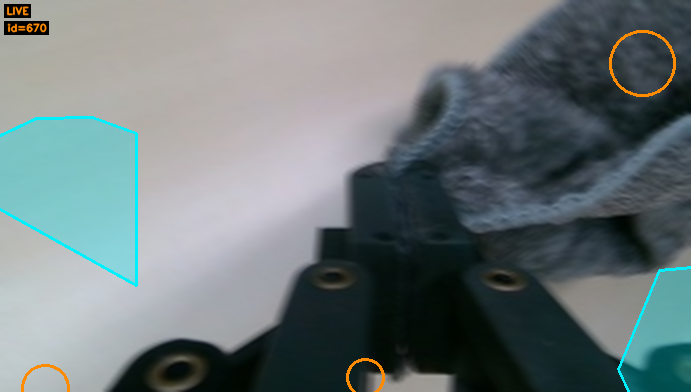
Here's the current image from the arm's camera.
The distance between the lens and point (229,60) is 27.9 cm.
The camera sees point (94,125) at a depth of 24.2 cm.
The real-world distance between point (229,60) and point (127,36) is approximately 6.1 cm.
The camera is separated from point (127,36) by 27.7 cm.
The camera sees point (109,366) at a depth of 18.8 cm.
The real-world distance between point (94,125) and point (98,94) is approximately 2.1 cm.
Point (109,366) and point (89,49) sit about 17.6 cm from each other.
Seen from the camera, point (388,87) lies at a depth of 28.8 cm.
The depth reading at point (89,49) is 26.7 cm.
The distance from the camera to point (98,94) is 25.3 cm.
